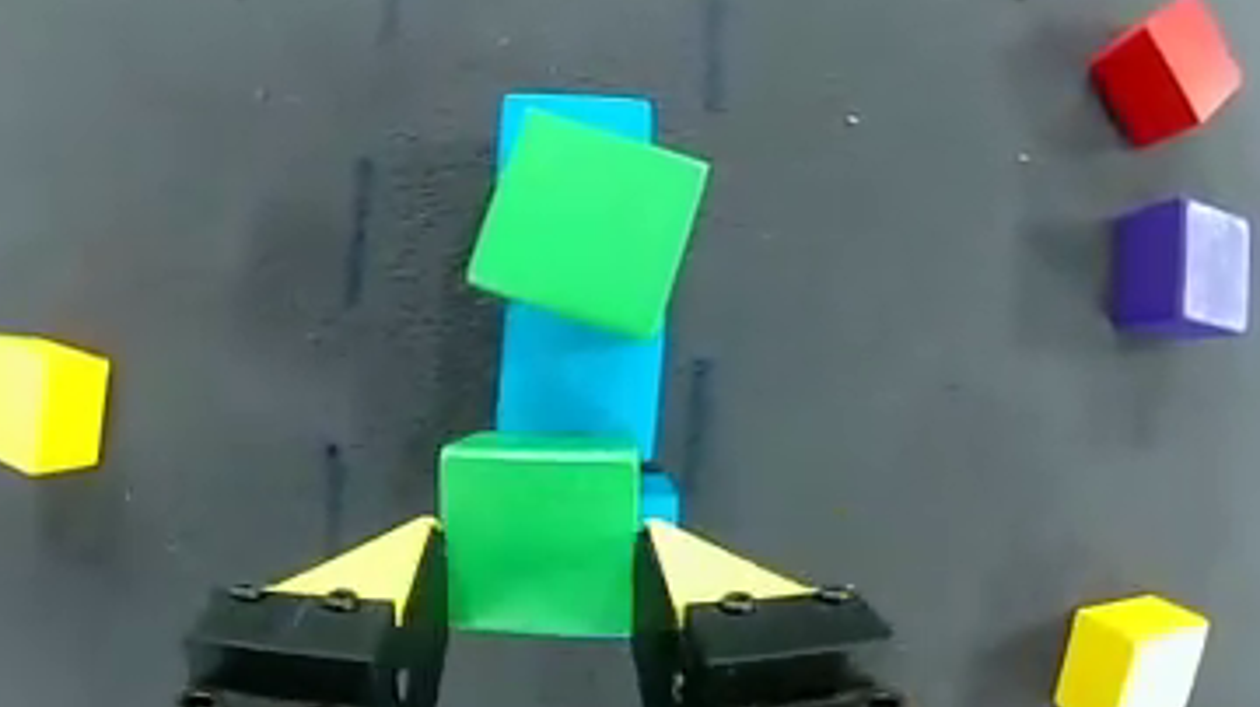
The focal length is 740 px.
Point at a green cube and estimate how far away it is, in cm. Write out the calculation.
Pixel: (586, 232)
Edge pixels: (494, 196), (685, 254)
Apparent size = √((685 − 494)² + (254 − 196)²) = 200 px
Physical size ≈ 3.0 cm
Depth = focal length × physical size ÷ apparent size = 740 × 3.0 ÷ 200 = 11.1 cm
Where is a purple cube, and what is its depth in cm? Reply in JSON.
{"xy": [1160, 267], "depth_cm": 13.5}
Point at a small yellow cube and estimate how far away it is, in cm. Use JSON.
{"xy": [33, 411], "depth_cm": 14.7}
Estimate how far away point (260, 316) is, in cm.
17.5
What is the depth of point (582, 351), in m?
0.137
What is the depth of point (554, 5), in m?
0.180
